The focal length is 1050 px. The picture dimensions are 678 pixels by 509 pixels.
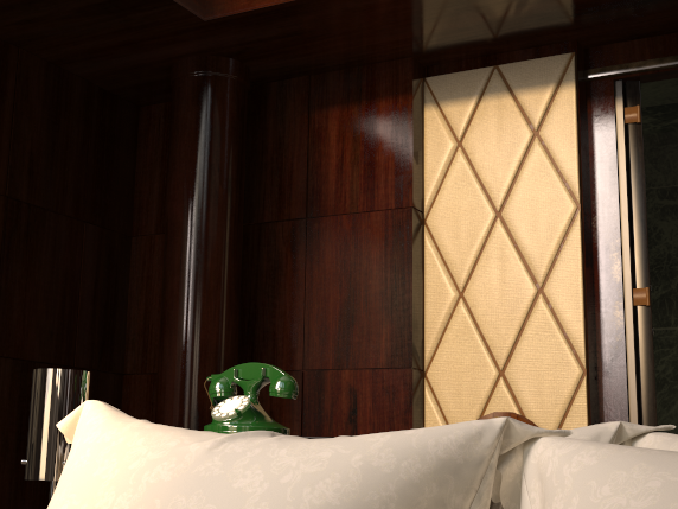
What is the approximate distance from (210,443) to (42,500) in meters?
3.31

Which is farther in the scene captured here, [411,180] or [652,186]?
[652,186]

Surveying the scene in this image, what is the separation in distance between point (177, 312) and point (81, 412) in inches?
111

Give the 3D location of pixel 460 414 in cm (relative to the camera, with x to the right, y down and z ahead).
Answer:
(44, 58, 388)

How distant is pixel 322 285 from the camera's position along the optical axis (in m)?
4.13

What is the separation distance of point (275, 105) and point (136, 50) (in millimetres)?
637

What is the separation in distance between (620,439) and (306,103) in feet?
10.4

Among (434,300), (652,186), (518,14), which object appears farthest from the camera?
(652,186)

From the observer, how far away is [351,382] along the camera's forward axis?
4.00 metres

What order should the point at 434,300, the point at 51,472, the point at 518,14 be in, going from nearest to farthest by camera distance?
the point at 51,472 → the point at 518,14 → the point at 434,300

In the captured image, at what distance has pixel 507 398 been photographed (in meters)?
3.81

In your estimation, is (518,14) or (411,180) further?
(411,180)

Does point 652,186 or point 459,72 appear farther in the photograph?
point 652,186

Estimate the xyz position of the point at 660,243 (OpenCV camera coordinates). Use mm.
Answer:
(1564, -54, 5264)

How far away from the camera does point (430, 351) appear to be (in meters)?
3.98

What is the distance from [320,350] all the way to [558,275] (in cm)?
94

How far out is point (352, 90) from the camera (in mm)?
4242

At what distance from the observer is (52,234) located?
13.7 ft

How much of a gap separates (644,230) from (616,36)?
725mm

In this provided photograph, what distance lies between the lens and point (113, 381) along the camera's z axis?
4.44m

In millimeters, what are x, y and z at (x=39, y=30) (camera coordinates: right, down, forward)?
(-1136, -851, 3902)

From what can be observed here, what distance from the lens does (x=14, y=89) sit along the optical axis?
404 cm

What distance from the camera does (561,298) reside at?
380 centimetres
